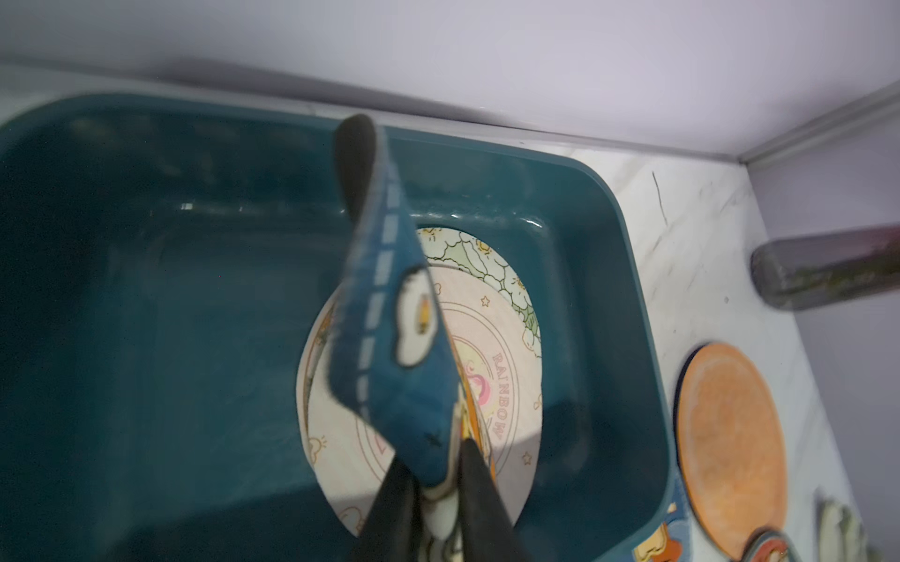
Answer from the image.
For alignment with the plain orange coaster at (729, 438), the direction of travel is right.
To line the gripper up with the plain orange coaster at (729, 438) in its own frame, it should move 0.33 m to the right and 0.23 m down.
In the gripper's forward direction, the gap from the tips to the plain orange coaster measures 0.18 m.
